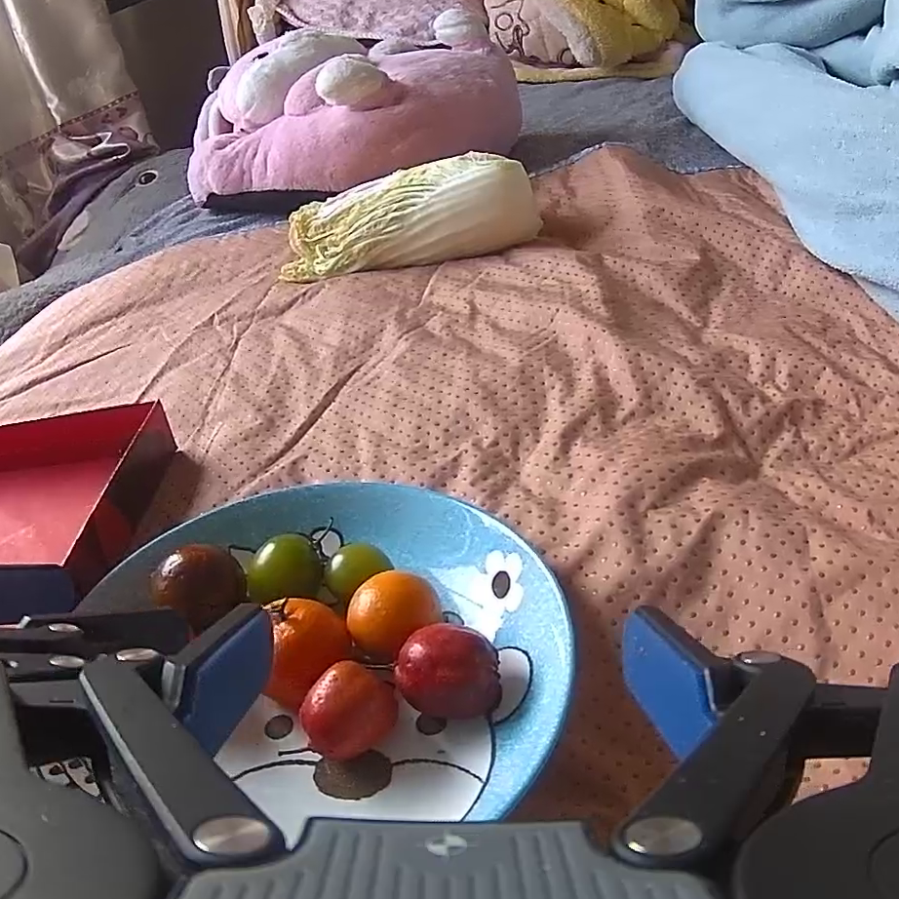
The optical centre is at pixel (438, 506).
What is the 3D position of the red fruits relative to the camera, given as x, y, z in metres with axes x right, y up, z backward? (-0.001, -0.073, -0.231)
